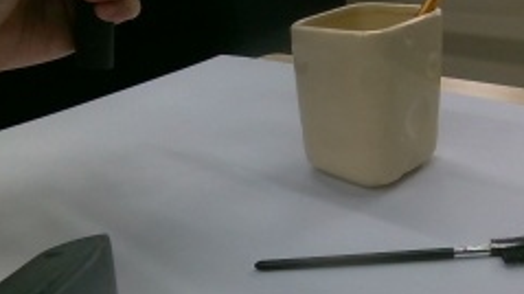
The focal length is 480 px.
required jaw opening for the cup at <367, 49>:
9.7 centimeters.
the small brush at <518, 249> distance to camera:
26.3 centimeters.
